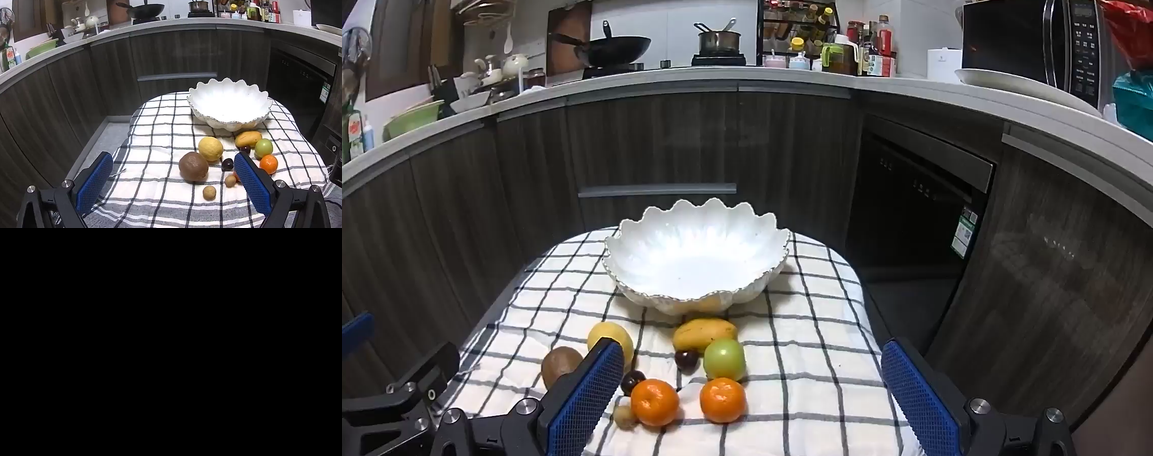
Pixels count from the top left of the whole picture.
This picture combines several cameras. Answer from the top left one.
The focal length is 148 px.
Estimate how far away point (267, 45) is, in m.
0.823
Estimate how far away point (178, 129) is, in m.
0.447
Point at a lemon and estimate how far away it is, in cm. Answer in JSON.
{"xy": [210, 148], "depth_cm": 30.7}
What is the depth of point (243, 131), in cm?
39.4
